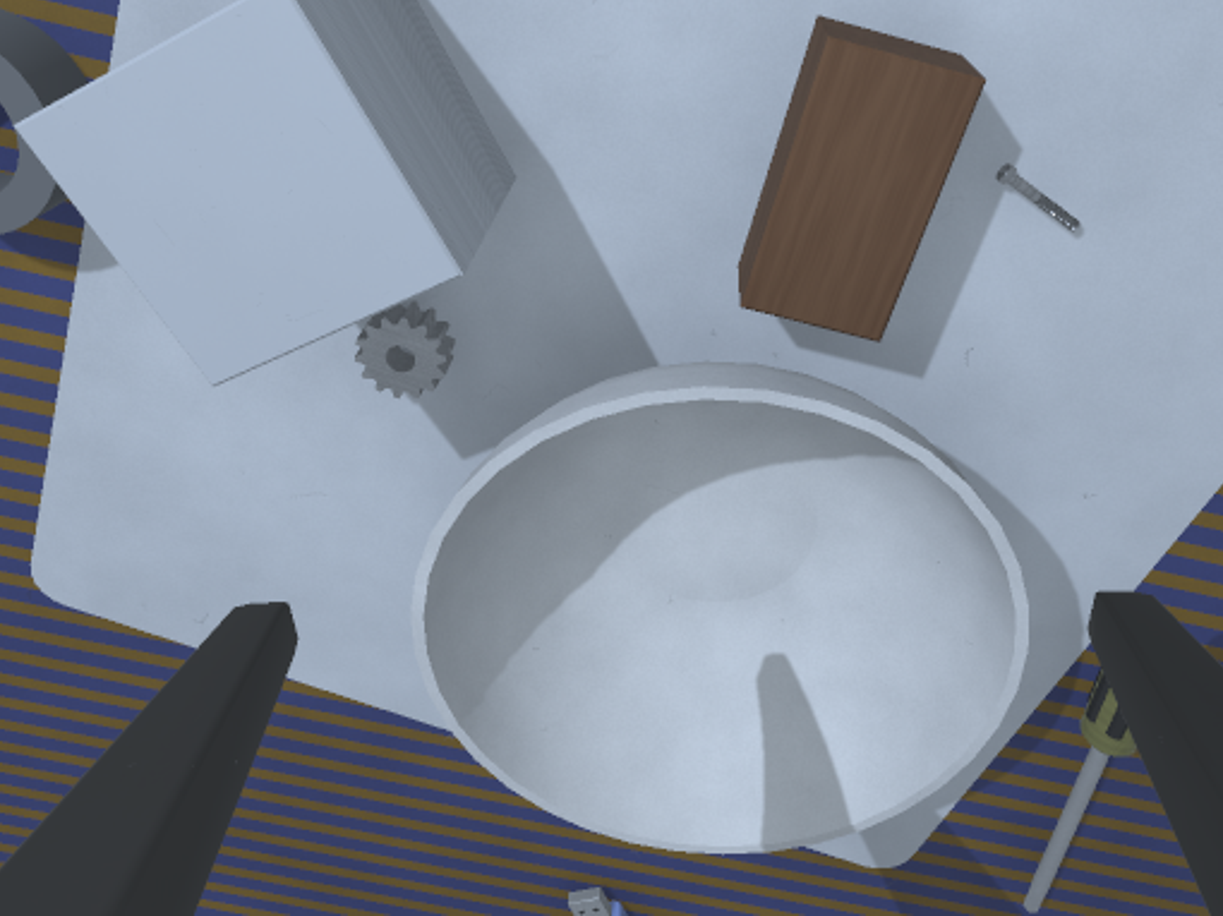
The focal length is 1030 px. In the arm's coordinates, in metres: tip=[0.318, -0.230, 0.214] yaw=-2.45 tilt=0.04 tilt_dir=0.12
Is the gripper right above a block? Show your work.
Block: pixel (854, 178)
Where the gripper would land: (700, 245)
Error right in the image ≈ 0.033 m
Error up in the image ≈ 0.024 m
Image right, in the arm's axes = (cos(yaw), sin(yaw)) = (cos(-2.45), sin(-2.45)) = (-0.770, -0.638)
Image up, in the arm's axes = (-sin(yaw), cos(yaw)) = (0.638, -0.770)
Move = error right · image right + error up · image up = 0.033 · (-0.770, -0.638) + 0.024 · (0.638, -0.770) = (-0.010, -0.040) m
New position = tip + move = (0.318, -0.230) + (-0.010, -0.040) = (0.308, -0.270) m
Length of the move = √((-0.010)² + (-0.040)²) = 0.041 m
Lined up (within 0.02 m)? 0.041 ≥ 0.02, so no
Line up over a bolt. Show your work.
Bolt: pixel (1037, 197)
Where the gripper would land: (700, 245)
Error right in the image ≈ 0.078 m
Error up in the image ≈ 0.012 m
Image right, in the arm's axes = (cos(yaw), sin(yaw)) = (cos(-2.45), sin(-2.45)) = (-0.770, -0.638)
Image up, in the arm's axes = (-sin(yaw), cos(yaw)) = (0.638, -0.770)
Move = error right · image right + error up · image up = 0.078 · (-0.770, -0.638) + 0.012 · (0.638, -0.770) = (-0.052, -0.059) m
New position = tip + move = (0.318, -0.230) + (-0.052, -0.059) = (0.266, -0.289) m
Length of the move = √((-0.052)² + (-0.059)²) = 0.079 m
Already lined up (within 0.02 m)? 0.079 ≥ 0.02, so no
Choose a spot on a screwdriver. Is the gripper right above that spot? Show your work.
Screwdriver: pixel (1106, 742)
Where the gripper would land: (700, 245)
Error right in the image ≈ 0.117 m
Error up in the image ≈ -0.150 m
Image right, in the arm's axes = (cos(yaw), sin(yaw)) = (cos(-2.45), sin(-2.45)) = (-0.770, -0.638)
Image up, in the arm's axes = (-sin(yaw), cos(yaw)) = (0.638, -0.770)
Move = error right · image right + error up · image up = 0.117 · (-0.770, -0.638) + (-0.150) · (0.638, -0.770) = (-0.186, 0.041) m
New position = tip + move = (0.318, -0.230) + (-0.186, 0.041) = (0.132, -0.189) m
Length of the move = √((-0.186)² + 0.041²) = 0.190 m
Lined up (within 0.02 m)? 0.190 ≥ 0.02, so no
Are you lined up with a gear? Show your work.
Gear: pixel (401, 363)
Where the gripper would land: (700, 245)
Error right in the image ≈ -0.077 m
Error up in the image ≈ -0.030 m
Image right, in the arm's axes = (cos(yaw), sin(yaw)) = (cos(-2.45), sin(-2.45)) = (-0.770, -0.638)
Image up, in the arm's axes = (-sin(yaw), cos(yaw)) = (0.638, -0.770)
Move = error right · image right + error up · image up = -0.077 · (-0.770, -0.638) + (-0.030) · (0.638, -0.770) = (0.040, 0.072) m
New position = tip + move = (0.318, -0.230) + (0.040, 0.072) = (0.358, -0.158) m
Length of the move = √(0.040² + 0.072²) = 0.082 m
Lined up (within 0.02 m)? 0.082 ≥ 0.02, so no
